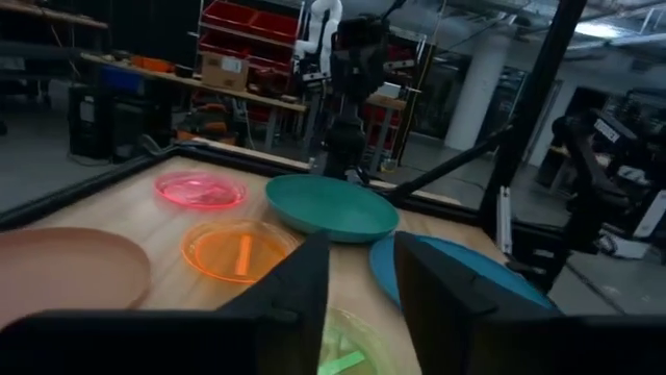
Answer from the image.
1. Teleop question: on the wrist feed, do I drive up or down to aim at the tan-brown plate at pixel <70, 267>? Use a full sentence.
For pointing at the tan-brown plate at pixel <70, 267>, the required shift in the wrist image is down.
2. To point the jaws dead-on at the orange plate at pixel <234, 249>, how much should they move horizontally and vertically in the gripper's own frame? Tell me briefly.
You'd move 5.9 inches to the left and 7.0 inches down.
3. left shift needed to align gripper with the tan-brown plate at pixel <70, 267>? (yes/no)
Yes.
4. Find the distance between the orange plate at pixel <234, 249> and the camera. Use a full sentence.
In this image, the depth of the orange plate at pixel <234, 249> is roughly 18.2 inches.
